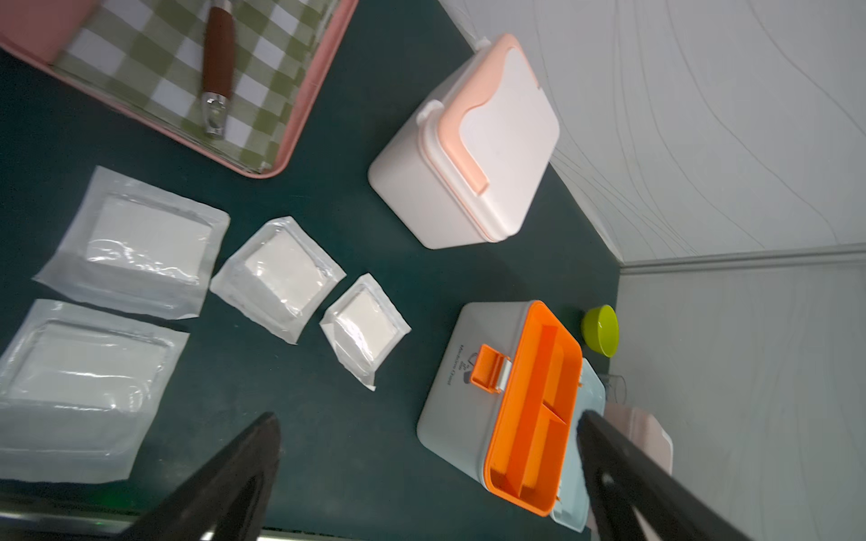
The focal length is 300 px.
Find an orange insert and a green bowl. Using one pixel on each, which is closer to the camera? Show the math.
Orange insert: at (524, 459), depth ≈ 36.8 cm
Green bowl: at (600, 325), depth ≈ 69.3 cm
Comparison: 36.8 < 69.3
Closer to the camera: orange insert
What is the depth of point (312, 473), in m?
0.327
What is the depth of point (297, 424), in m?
0.322
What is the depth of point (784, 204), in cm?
60.5
